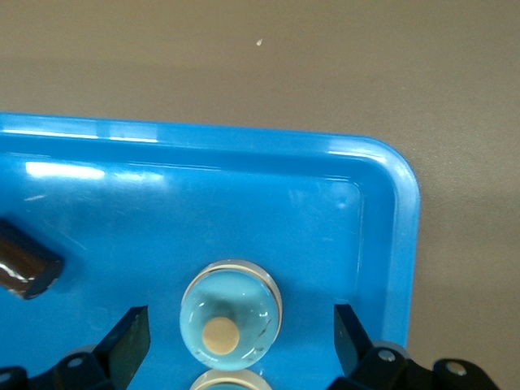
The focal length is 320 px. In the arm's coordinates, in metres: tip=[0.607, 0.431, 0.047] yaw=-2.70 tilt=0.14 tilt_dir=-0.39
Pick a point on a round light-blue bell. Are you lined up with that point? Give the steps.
Round light-blue bell: pixel (232, 316)
Going straight down, the gripper lands at: (244, 303)
Error right in the picture: about -0.005 m
Error up in the picture: about -0.006 m
Picture right, in the arm's axes = (cos(yaw), sin(yaw)) = (cos(-2.70), sin(-2.70)) = (-0.904, -0.427)
Picture up, in the arm's axes = (-sin(yaw), cos(yaw)) = (0.427, -0.904)
Move = error right * picture right + error up * picture up = -0.005 * (-0.904, -0.427) + (-0.006) * (0.427, -0.904) = (0.002, 0.008) m
New position = tip + move = (0.607, 0.431) + (0.002, 0.008) = (0.609, 0.439) m
Distance to move = sqrt(0.002^2 + 0.008^2) = 0.008 m
Lined up (within 0.02 m)? 0.008 < 0.02, so yes
